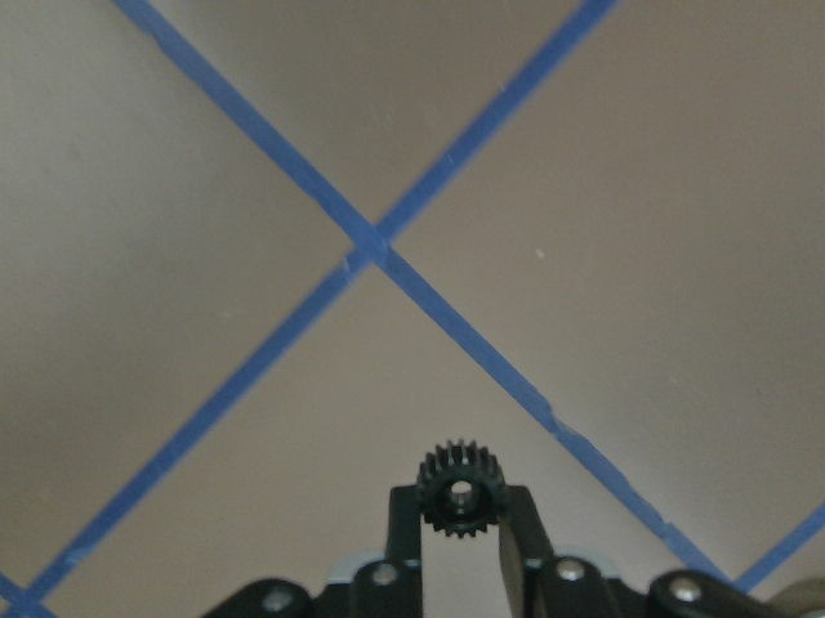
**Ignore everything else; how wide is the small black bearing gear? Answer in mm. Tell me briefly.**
The small black bearing gear: about 21 mm.

